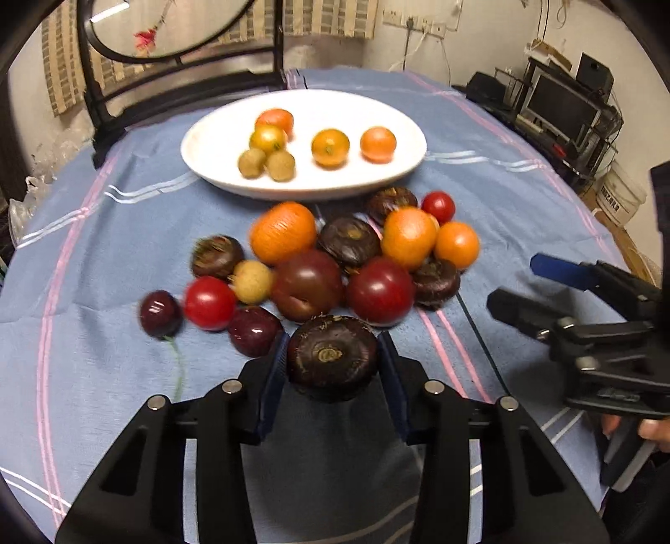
From where this photo was taken, how far away is the white oval plate seen at (x=402, y=168)?
=> roughly 0.188 m
What distance is there between the white oval plate seen at (x=402, y=168) and pixel (x=228, y=295)?
=> roughly 0.158 m
What is the depth value of pixel (x=525, y=210)?
=> roughly 0.233 m
Depth to pixel (x=222, y=157), please.
=> roughly 0.234 m
Is it the case that pixel (x=228, y=295) lies farther from the camera than pixel (x=458, y=306)? Write 1 for yes and 0 for no.
=> 0
What is the depth value of pixel (x=265, y=413)?
=> roughly 0.071 m
For my depth test, please say which of pixel (x=338, y=124) and pixel (x=300, y=482) is the farther object.
=> pixel (x=338, y=124)
